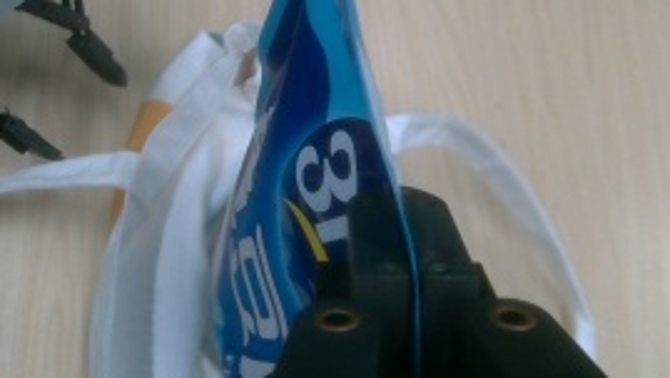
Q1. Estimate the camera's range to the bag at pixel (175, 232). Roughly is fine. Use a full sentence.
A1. Looking through the camera, the bag at pixel (175, 232) is about 321 mm away.

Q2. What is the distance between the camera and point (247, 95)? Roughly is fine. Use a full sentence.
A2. Point (247, 95) lies at roughly 370 mm from the camera.

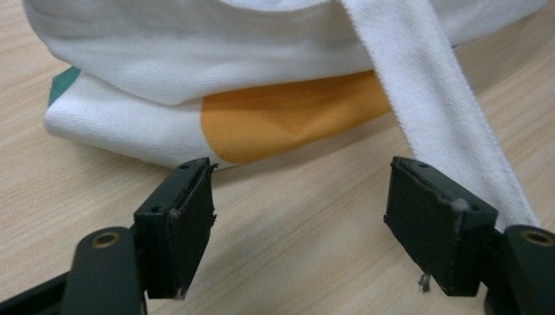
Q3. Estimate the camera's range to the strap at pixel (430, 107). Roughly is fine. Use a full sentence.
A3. Looking through the camera, the strap at pixel (430, 107) is about 96 mm away.

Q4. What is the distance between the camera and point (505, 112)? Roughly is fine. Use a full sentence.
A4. Point (505, 112) lies at roughly 163 mm from the camera.

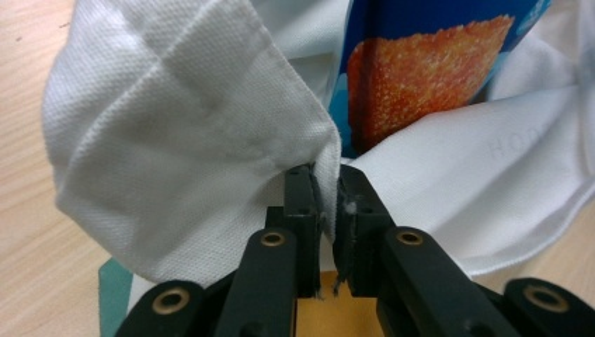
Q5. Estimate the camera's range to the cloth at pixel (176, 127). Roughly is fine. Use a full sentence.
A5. Looking through the camera, the cloth at pixel (176, 127) is about 79 mm away.

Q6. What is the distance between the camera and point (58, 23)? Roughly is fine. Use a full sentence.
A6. Point (58, 23) lies at roughly 244 mm from the camera.

